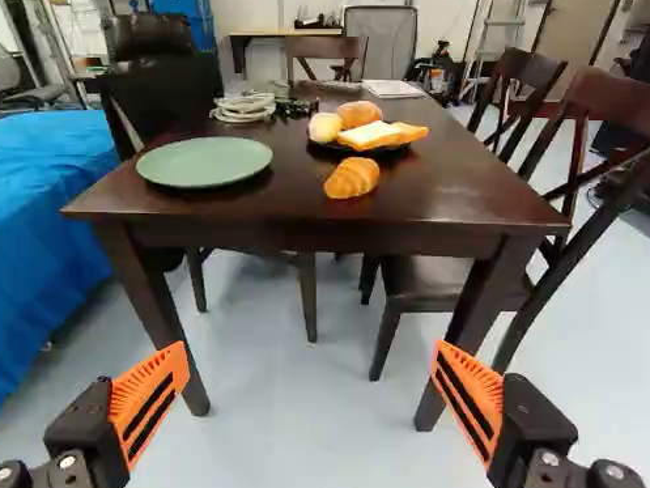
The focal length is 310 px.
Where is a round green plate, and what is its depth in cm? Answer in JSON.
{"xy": [198, 162], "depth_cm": 62.8}
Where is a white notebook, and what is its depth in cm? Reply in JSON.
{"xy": [387, 89], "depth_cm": 117.7}
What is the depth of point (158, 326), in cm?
66.6
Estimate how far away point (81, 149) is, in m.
1.266
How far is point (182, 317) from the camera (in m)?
1.296
